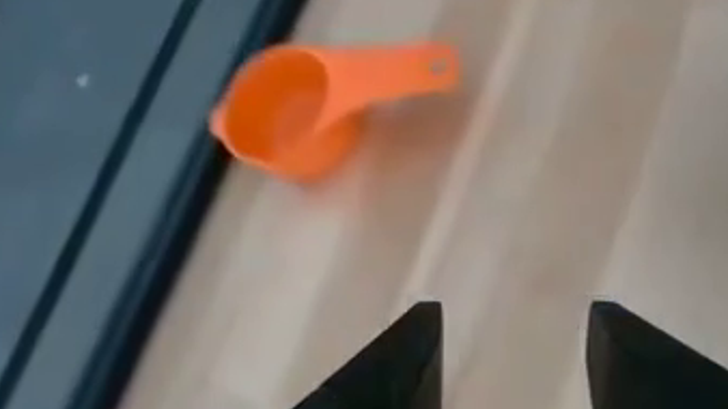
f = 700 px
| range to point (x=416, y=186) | 372 millimeters |
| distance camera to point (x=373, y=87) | 363 millimeters |
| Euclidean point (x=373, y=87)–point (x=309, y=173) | 66 millimeters |
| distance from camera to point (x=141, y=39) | 2047 millimeters |
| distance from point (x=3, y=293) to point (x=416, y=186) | 1829 millimeters |
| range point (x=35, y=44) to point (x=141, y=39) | 457 millimeters |
